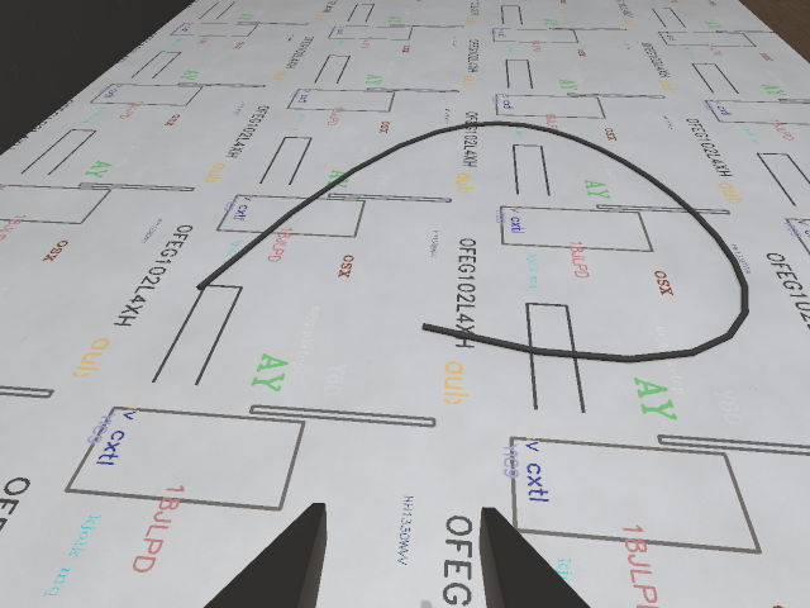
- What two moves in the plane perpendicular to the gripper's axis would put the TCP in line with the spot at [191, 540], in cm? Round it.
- Roughly 9cm to the left and 7cm down.
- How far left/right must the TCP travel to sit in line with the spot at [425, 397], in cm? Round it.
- 1cm to the right or so.
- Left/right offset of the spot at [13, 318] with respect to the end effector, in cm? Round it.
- Just about 24cm to the left.
